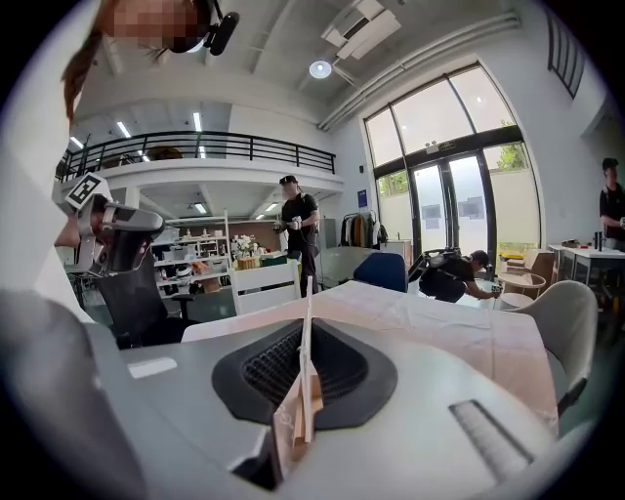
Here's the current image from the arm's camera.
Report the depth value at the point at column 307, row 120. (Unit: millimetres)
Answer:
3893 mm
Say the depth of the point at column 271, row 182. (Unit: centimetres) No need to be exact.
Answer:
322 cm
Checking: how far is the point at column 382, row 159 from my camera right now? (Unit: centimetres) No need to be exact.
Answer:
339 cm
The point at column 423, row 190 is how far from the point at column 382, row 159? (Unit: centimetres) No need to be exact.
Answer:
143 cm
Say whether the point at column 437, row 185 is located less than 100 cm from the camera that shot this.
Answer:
no
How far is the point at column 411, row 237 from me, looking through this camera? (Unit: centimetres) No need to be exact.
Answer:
303 cm
